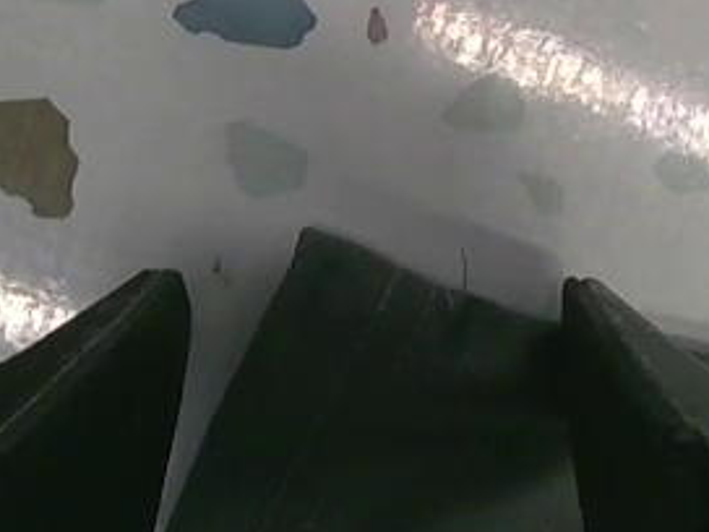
The camera is separated from the spot at pixel column 407, row 473 by 16.5 cm.
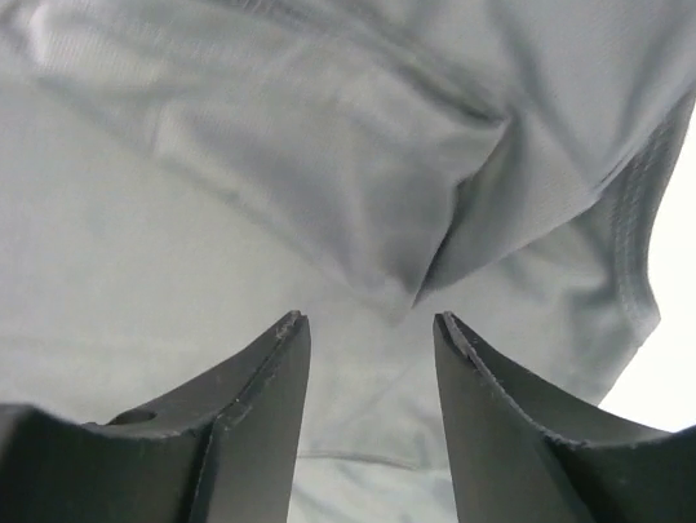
The camera is separated from the spot at pixel column 497, row 331 by 20.6 cm.
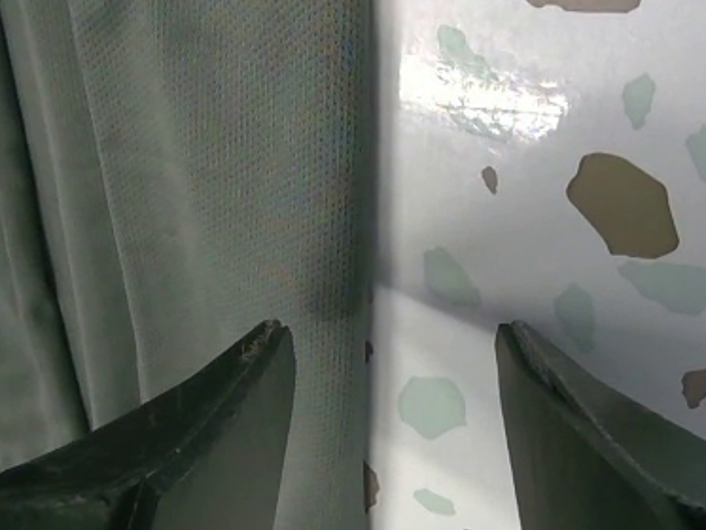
The camera is separated from the spot at pixel column 440, row 25 by 13.1 cm.
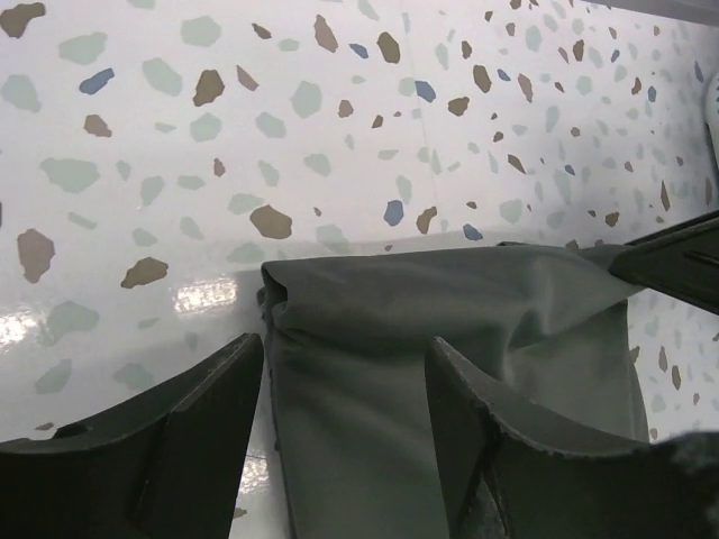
The camera is separated from the spot at pixel column 506, row 266 by 22.0 cm.
